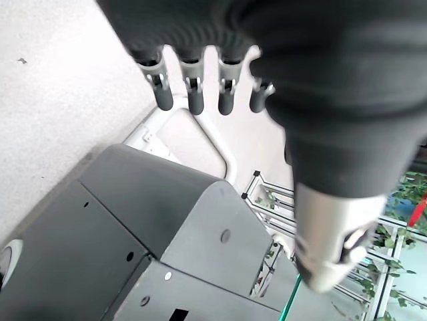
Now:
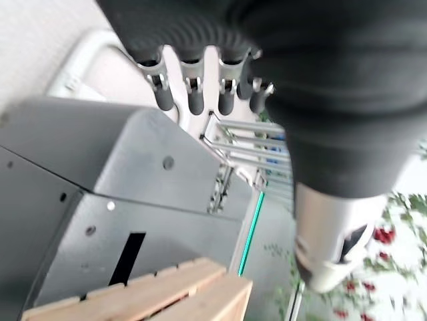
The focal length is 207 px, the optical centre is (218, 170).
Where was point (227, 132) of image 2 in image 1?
[270, 195]
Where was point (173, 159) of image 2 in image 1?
[230, 232]
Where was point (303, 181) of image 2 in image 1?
on the gripper
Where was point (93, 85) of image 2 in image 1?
[163, 139]
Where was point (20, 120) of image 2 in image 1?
[103, 165]
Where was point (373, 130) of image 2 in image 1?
on the gripper
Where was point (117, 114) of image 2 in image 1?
[194, 185]
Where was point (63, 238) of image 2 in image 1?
[122, 305]
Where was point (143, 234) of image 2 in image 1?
[186, 311]
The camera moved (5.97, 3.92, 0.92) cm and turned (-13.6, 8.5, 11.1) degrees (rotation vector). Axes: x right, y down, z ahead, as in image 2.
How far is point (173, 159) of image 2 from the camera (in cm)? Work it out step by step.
Same point in image 1: (230, 232)
Lens distortion: small
Without the rotation = (230, 232) rotated by (13.6, -8.5, -11.1) degrees = (206, 181)
Parallax in x = 206 - 173 = 33 px
Pixels from centre = 206 - 218 = -12 px
Depth = (focal length × move right - pixels from centre × move ahead) / parallax = (207 × 5.97 - (-12) × 0.92) / 33 = (1235.79 - (-11.04)) / 33 = 1246.83 / 33 = 37.8 cm
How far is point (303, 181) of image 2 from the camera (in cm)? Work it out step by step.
Same point in image 1: it moves with the camera, so can't triangulate
Depth ≈ 6.3 cm
